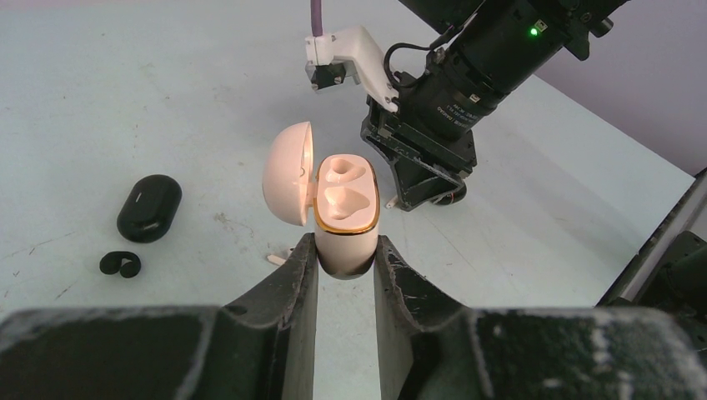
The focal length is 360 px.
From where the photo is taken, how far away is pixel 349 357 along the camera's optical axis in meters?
0.268

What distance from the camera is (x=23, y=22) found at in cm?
44.8

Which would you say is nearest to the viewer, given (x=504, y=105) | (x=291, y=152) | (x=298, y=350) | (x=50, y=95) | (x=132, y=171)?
(x=298, y=350)

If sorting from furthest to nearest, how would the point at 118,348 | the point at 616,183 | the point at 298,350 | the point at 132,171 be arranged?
the point at 616,183 → the point at 132,171 → the point at 298,350 → the point at 118,348

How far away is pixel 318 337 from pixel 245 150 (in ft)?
0.700

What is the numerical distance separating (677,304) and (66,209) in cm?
56.8

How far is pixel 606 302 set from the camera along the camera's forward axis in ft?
1.151

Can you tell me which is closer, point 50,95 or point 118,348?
point 118,348

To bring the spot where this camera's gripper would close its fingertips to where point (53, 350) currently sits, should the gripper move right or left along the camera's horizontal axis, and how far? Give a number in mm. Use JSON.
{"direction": "left", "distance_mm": 24}

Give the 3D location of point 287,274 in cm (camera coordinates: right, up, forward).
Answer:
(-1.9, -2.1, 10.1)

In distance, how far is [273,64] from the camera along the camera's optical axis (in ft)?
1.648

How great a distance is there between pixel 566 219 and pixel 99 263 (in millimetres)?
468

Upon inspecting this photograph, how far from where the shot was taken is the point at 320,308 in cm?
28.8

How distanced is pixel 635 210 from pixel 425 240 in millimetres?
306

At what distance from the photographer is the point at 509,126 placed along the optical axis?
0.520m

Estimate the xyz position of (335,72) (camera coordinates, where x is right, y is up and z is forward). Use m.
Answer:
(-0.015, 0.093, 0.261)

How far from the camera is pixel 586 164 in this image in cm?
49.7

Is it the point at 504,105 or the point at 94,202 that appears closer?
the point at 94,202

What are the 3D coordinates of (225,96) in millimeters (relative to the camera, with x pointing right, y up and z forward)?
(-159, 128, 436)

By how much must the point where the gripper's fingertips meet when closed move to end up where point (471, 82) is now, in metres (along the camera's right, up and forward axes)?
(0.083, 0.100, 0.099)

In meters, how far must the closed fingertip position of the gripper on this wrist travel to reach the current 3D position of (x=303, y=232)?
0.192

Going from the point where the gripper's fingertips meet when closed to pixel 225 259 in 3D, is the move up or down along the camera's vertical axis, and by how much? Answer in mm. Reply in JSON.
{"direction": "down", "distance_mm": 31}

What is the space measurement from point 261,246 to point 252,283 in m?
0.036

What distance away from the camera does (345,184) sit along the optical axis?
0.131m

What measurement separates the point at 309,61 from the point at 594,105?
0.591m

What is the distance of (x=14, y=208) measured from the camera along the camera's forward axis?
0.290 metres

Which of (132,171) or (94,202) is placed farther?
(132,171)
